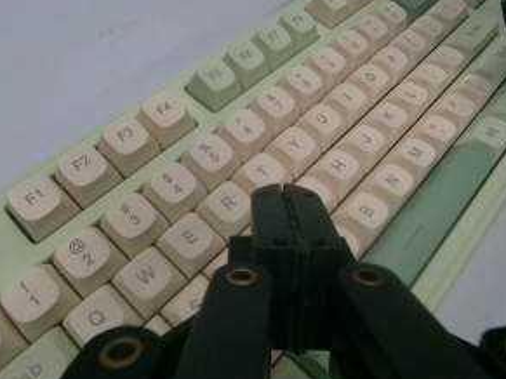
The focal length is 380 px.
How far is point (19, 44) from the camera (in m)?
0.225
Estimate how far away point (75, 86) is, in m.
0.208
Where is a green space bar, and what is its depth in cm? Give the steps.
Location: (404, 247)
Edges: (411, 197), (449, 227)
Apparent size = sqrt((449 - 411)^2 + (227 - 197)^2) = 48 px
True size ≈ 1.7 cm
Depth = focal length * true size / apparent size = 380 * 1.7 / 48 = 13.5 cm
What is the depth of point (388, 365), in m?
0.050
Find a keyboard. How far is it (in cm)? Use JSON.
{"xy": [372, 101], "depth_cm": 17.3}
